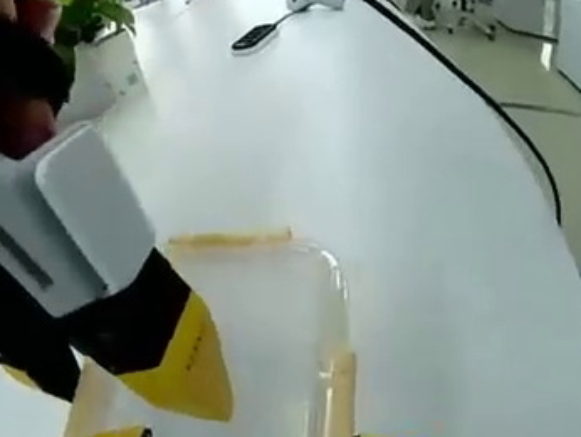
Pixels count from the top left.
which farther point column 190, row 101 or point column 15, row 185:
Point column 190, row 101.
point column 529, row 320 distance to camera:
18.4 centimetres.
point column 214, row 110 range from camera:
41.5 centimetres.
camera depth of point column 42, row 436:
17.3 centimetres.
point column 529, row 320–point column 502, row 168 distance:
14.6 centimetres.
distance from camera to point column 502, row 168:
27.6 centimetres.
